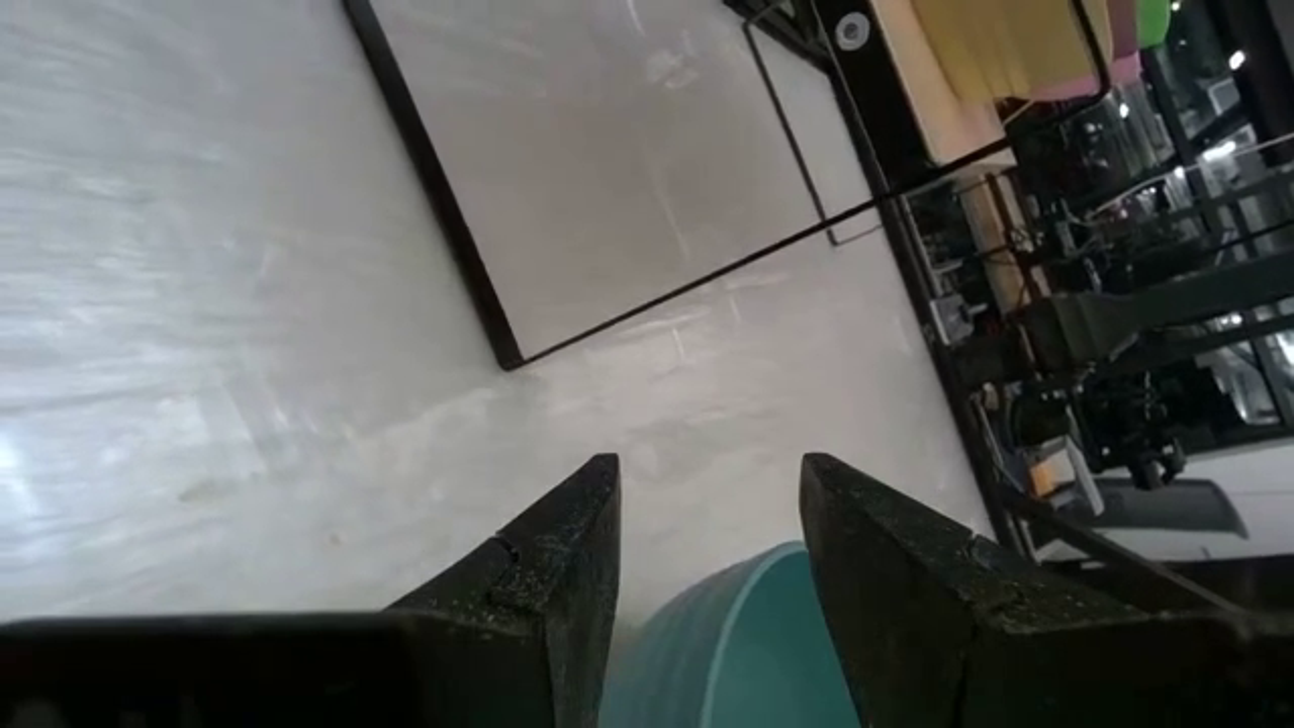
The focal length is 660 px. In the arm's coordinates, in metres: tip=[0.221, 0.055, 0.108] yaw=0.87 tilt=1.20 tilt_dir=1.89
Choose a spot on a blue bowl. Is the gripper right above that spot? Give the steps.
Blue bowl: at (690, 664)
Where the gripper would land: (347, 585)
Gap right in the picture ~ 0.052 m
Gap up in the picture ~ -0.018 m
Picture right, in the arm's axes = (cos(yaw), sin(yaw)) = (cos(0.87), sin(0.87)) = (0.645, 0.764)
Picture up, in the arm's axes = (-sin(yaw), cos(yaw)) = (-0.764, 0.645)
Move = gap right * picture right + gap up * picture up = 0.052 * (0.645, 0.764) + (-0.018) * (-0.764, 0.645) = (0.047, 0.028) m
Goal = tip + move = (0.221, 0.055) + (0.047, 0.028) = (0.268, 0.083) m
Distance to move = sqrt(0.047**2 + 0.028**2) = 0.055 m
Lined up (within 0.02 m)? 0.055 >= 0.02, so no
